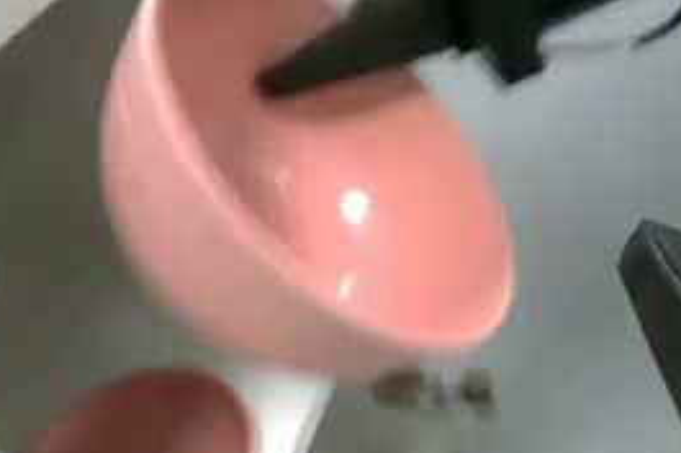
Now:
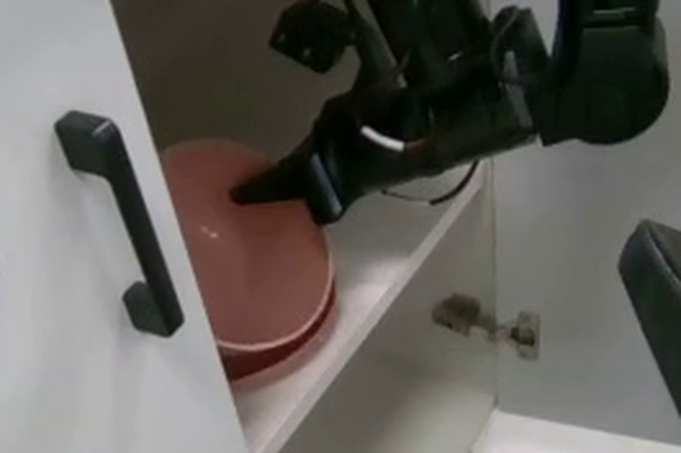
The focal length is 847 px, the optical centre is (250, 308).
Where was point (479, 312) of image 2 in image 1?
[422, 378]
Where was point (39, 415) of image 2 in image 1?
out of view
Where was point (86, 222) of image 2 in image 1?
out of view
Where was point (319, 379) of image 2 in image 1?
out of view
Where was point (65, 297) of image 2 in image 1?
out of view
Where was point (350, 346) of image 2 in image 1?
out of view
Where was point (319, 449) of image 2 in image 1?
out of view
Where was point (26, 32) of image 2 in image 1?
out of view
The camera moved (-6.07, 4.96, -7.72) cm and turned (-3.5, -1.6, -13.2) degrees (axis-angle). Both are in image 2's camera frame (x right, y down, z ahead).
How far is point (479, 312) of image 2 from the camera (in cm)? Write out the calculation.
Match in image 1: (422, 378)
Lens distortion: small
With the camera's turn undone = (422, 378) rotated by (3.5, 1.6, 13.2) degrees = (431, 367)
Shift in y = 367 − 312 = 55 px
Pixels from centre = 367 − 308 = 59 px
Depth = (focal length × move down − pixels from centre × move ahead) / shift = (847 × 4.96 − 59 × (-7.72)) / 55 = (4201.12 − (-455.48)) / 55 = 4656.6 / 55 = 84.7 cm
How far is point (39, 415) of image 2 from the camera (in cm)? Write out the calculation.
Match in image 1: out of view, so can't triangulate
Depth by eye ≈ 33.7 cm
